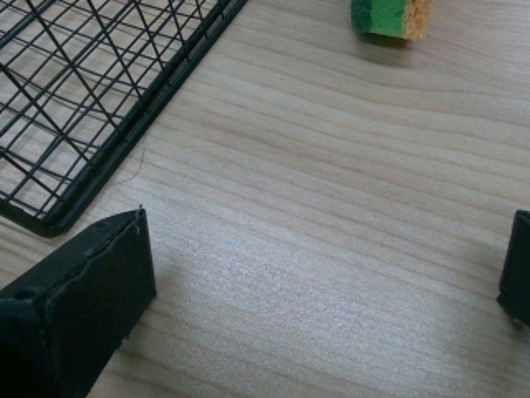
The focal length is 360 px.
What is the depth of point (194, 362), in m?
0.087
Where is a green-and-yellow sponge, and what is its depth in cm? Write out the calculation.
Pixel: (396, 19)
Endpoints: (353, 19), (426, 19)
Apparent size = 426 - 353 = 73 px
Real size ≈ 2.4 cm
Depth = focal length * real size / apparent size = 360 * 2.4 / 73 = 11.8 cm
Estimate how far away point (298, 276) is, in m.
0.096
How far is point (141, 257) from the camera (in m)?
0.076
